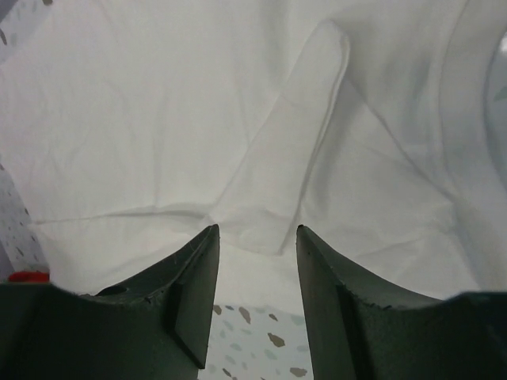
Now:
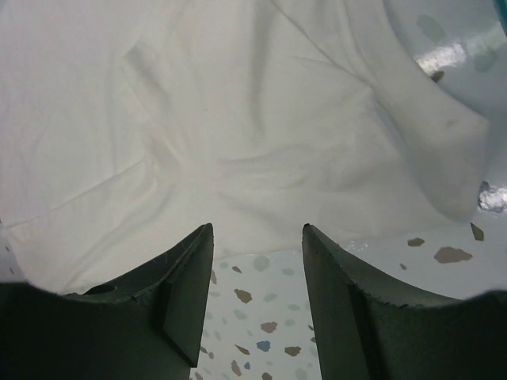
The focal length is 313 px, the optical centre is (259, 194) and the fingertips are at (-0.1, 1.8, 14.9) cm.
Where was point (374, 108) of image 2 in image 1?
[454, 226]
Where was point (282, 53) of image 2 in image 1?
[360, 144]
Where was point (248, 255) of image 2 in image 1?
[288, 311]
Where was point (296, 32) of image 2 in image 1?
[380, 128]
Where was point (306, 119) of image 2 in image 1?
[376, 211]
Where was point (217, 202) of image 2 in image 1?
[261, 259]
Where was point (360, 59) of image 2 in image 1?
[446, 173]
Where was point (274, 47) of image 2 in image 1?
[352, 136]
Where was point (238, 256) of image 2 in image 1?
[277, 308]
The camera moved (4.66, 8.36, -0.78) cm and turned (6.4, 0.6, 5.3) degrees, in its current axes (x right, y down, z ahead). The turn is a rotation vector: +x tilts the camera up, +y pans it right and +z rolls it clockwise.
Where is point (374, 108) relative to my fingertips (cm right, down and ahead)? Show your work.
In image 1: (454, 226)
Lens distortion: small
Corrected for the turn = (454, 226) rotated by (-6.4, -0.6, -5.3) degrees = (456, 243)
Parallax in y = 243 − 108 = 135 px
Pixels from centre = 243 − 194 = 49 px
Depth = (focal length × move down − pixels from centre × move ahead) / parallax = (313 × 8.36 − 49 × (-0.78)) / 135 = (2616.68 − (-38.22)) / 135 = 2654.9 / 135 = 19.7 cm
Right of the camera = (x − centre x) × depth / focal length = (374 − 259) × 19.7 / 313 = 7.2 cm
Down from the camera = (y − centre y) × depth / focal length = (108 − 194) × 19.7 / 313 = -5.4 cm
Offset = (right, down, depth) − fingertips = (7.2, -5.4, 19.7) − (-0.1, 1.8, 14.9) = (7.3, -7.2, 4.8) cm
Between the fingers? no
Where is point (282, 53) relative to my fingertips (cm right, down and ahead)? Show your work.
In image 1: (360, 144)
Lens distortion: small
Corrected for the turn = (360, 144) rotated by (-6.4, -0.6, -5.3) degrees = (352, 171)
Parallax in y = 171 − 53 = 118 px
Pixels from centre = 171 − 194 = -23 px
Depth = (focal length × move down − pixels from centre × move ahead) / parallax = (313 × 8.36 − (-23) × (-0.78)) / 118 = (2616.68 − 17.94) / 118 = 2598.74 / 118 = 22.0 cm
Right of the camera = (x − centre x) × depth / focal length = (282 − 259) × 22.0 / 313 = 1.6 cm
Down from the camera = (y − centre y) × depth / focal length = (53 − 194) × 22.0 / 313 = -9.9 cm
Offset = (right, down, depth) − fingertips = (1.6, -9.9, 22.0) − (-0.1, 1.8, 14.9) = (1.7, -11.7, 7.1) cm
Between the fingers? no
